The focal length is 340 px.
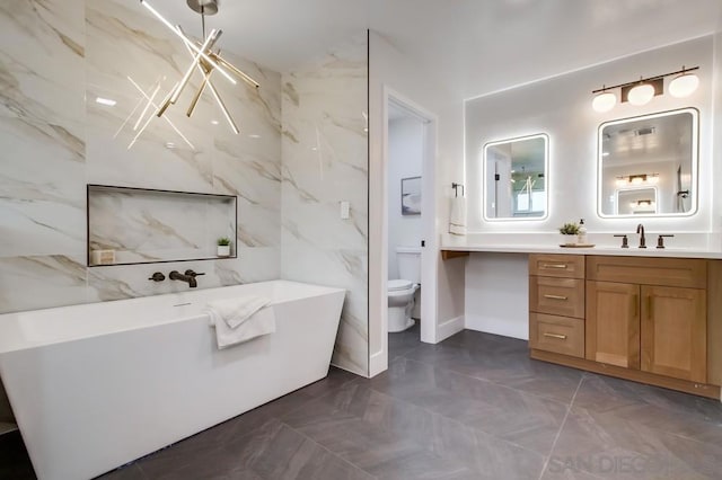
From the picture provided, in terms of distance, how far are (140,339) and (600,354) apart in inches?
119

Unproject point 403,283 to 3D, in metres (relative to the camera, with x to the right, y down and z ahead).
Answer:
(0.47, 0.48, 3.76)

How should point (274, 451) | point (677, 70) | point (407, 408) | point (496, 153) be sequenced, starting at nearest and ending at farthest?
point (274, 451), point (407, 408), point (677, 70), point (496, 153)

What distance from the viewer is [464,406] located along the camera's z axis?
2.11 m

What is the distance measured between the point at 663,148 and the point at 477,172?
153cm

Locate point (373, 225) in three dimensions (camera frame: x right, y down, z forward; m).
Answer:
(0.10, -0.11, 2.56)

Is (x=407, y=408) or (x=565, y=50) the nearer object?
(x=407, y=408)

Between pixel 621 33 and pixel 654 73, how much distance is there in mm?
565

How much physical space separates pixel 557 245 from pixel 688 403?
1464 millimetres

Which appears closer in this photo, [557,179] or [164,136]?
[164,136]

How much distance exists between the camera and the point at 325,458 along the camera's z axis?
64.4 inches

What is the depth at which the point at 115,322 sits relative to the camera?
2.12 metres

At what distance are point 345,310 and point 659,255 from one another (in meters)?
2.22

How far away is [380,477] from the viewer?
150cm

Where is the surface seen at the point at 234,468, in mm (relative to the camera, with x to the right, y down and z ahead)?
(-588, 1058, 1571)

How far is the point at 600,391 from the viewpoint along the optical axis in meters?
2.30

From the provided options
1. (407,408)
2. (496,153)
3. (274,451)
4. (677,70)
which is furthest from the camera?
(496,153)

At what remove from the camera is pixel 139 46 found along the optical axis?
7.55 feet

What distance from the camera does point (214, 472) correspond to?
1543 millimetres

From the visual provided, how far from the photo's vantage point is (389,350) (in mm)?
3111

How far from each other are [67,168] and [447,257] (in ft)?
9.87

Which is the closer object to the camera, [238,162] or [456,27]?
[456,27]

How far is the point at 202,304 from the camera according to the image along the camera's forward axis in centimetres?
248
